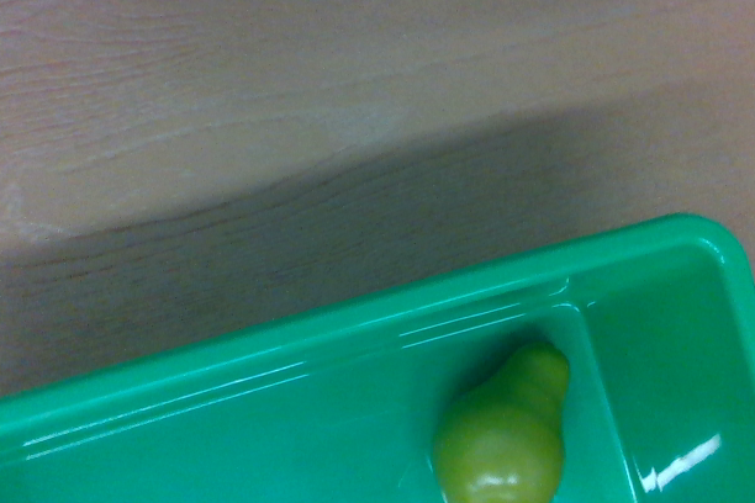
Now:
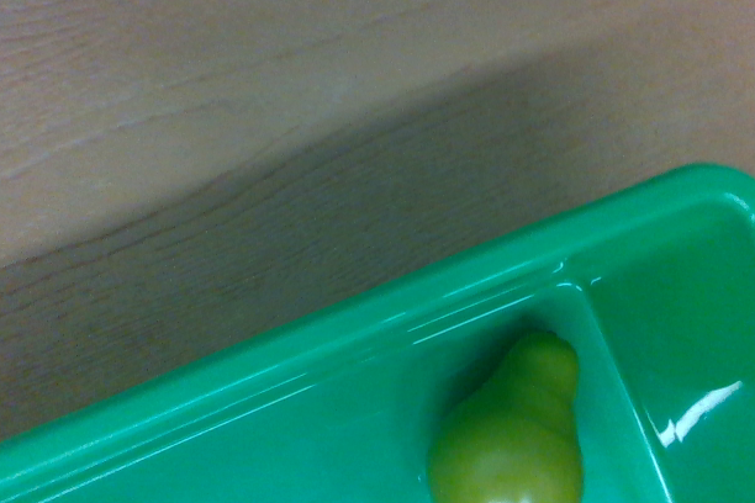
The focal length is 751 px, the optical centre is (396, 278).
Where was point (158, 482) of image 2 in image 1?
[201, 431]
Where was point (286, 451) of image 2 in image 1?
[312, 418]
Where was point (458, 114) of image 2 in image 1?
[491, 150]
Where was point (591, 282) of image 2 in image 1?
[587, 305]
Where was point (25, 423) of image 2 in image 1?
[94, 367]
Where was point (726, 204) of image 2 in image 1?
[702, 247]
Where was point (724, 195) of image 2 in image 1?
[702, 240]
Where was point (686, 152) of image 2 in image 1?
[681, 205]
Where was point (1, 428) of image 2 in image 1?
[74, 369]
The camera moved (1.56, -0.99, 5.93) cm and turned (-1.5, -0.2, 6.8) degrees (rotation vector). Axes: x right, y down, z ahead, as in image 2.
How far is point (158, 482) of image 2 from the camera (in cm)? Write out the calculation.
Same point in image 1: (201, 431)
Lens distortion: small
Without the rotation = (201, 431) rotated by (1.5, 0.2, -6.8) degrees = (223, 432)
Shift in x = 223 - 158 = 65 px
Pixels from centre = 223 - 396 = -173 px
Depth = (focal length * move right - pixels from centre * move ahead) / shift = (751 * 1.56 - (-173) * 5.93) / 65 = (1171.56 - (-1025.89)) / 65 = 2197.45 / 65 = 33.8 cm
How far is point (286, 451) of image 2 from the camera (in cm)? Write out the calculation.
Same point in image 1: (312, 418)
Lens distortion: small
Without the rotation = (312, 418) rotated by (1.5, 0.2, -6.8) degrees = (331, 406)
Shift in x = 331 - 286 = 45 px
Pixels from centre = 331 - 396 = -65 px
Depth = (focal length * move right - pixels from centre * move ahead) / shift = (751 * 1.56 - (-65) * 5.93) / 45 = (1171.56 - (-385.45)) / 45 = 1557.01 / 45 = 34.6 cm
